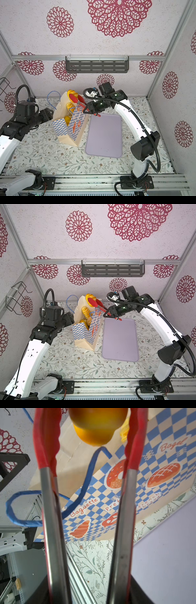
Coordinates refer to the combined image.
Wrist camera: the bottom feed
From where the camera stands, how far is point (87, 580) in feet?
1.413

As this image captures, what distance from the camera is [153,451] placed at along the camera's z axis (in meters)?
0.131

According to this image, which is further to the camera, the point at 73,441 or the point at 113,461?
the point at 73,441

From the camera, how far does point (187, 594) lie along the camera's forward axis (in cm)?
28.5

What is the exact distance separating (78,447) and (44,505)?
0.690 feet

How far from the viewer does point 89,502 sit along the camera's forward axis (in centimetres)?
15.3

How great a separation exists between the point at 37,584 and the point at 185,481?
761 mm

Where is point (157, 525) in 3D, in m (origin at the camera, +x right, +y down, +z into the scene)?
(0.170, 0.051, 0.330)

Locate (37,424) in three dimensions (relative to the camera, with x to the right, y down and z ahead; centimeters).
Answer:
(-3.7, -4.7, 6.4)

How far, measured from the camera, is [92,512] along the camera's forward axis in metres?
0.174

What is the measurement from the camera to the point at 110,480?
0.449 feet

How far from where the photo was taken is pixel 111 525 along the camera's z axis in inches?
10.59

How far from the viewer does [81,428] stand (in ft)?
0.293

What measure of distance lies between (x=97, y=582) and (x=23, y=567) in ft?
1.860

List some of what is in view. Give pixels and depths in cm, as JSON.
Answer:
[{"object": "golden fake bread", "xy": [96, 425], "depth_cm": 8.6}]

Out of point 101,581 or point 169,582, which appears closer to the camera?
point 169,582

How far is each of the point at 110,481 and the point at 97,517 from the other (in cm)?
7.7

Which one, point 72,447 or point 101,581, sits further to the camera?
point 101,581
